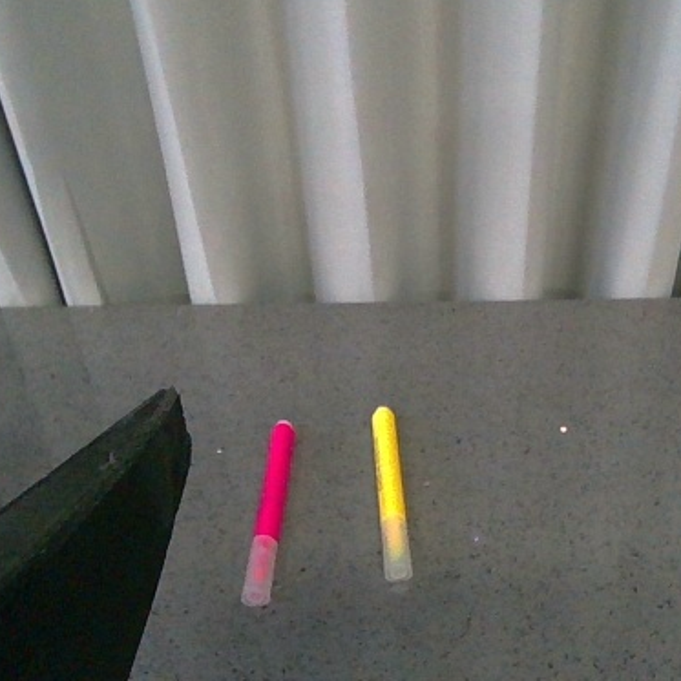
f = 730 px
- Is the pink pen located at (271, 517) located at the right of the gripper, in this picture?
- no
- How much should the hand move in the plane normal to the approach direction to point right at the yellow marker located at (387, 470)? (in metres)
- Go 0.027 m to the left and 0.289 m down.
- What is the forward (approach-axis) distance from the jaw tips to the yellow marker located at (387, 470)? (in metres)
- Estimated 0.261 m.
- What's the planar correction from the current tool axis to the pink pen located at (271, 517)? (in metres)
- The in-plane displacement from the gripper axis to the pink pen located at (271, 517) amounts to 0.096 m to the left and 0.289 m down.
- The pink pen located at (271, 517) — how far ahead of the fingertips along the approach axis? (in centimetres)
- 22.3 cm from the fingertips.
